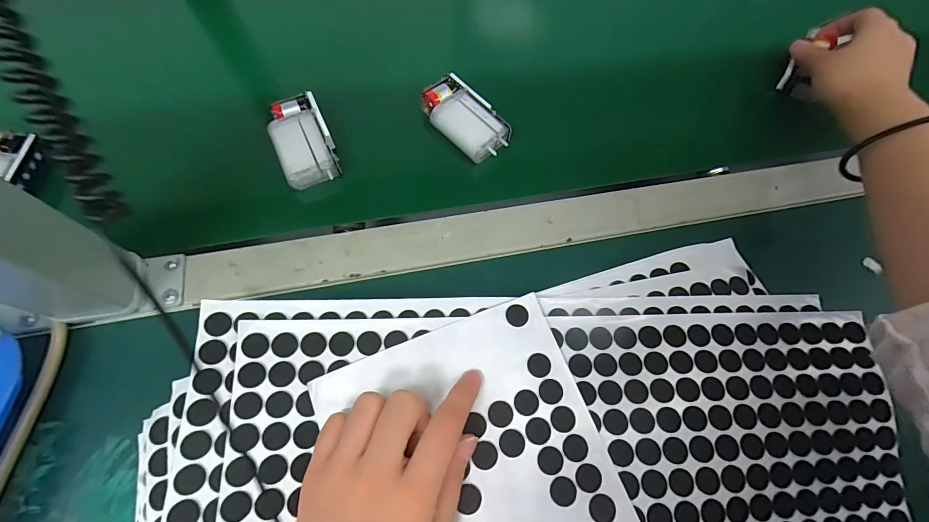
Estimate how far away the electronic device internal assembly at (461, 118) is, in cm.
33.4
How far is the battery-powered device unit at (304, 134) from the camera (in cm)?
31.6
